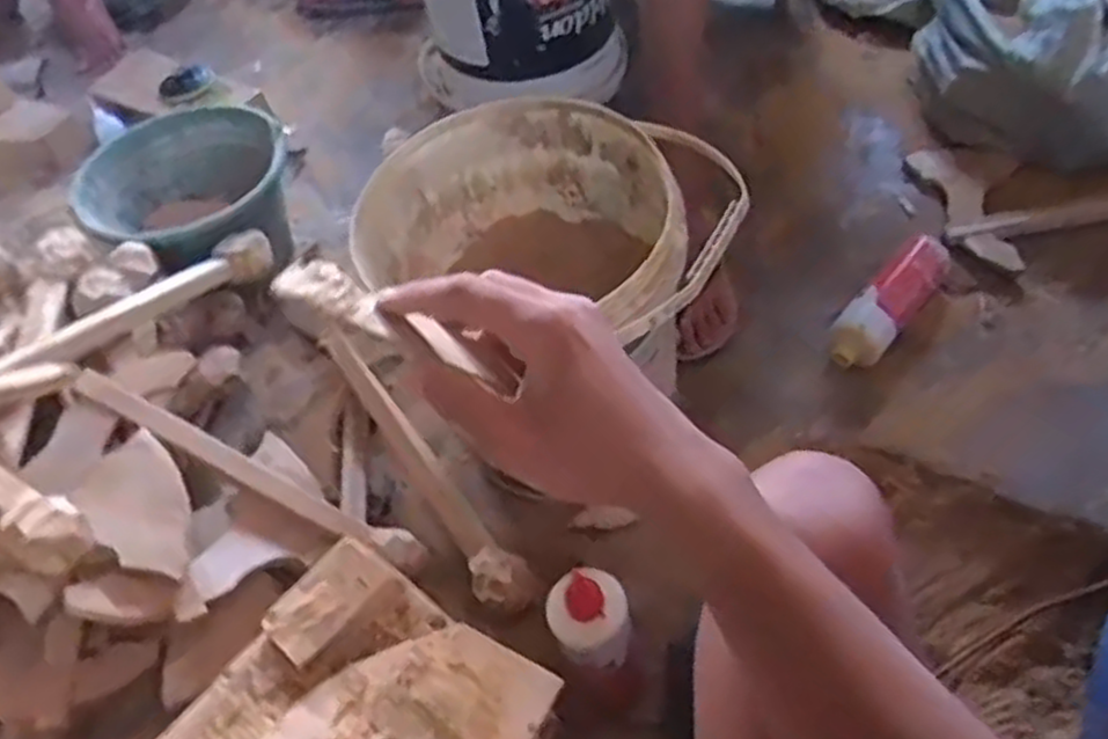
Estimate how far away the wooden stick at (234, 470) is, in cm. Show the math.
Edge pixels: (75, 379), (425, 562)
Physical size ≈ 40.3 cm
Apparent size = sqrt((425 - 75)^2 + (562 - 379)^2) = 395 px
Focal length ≈ 860 px
Distance = focal length * physical size / apparent size = 860 * 40.3 / 395 = 87.7 cm
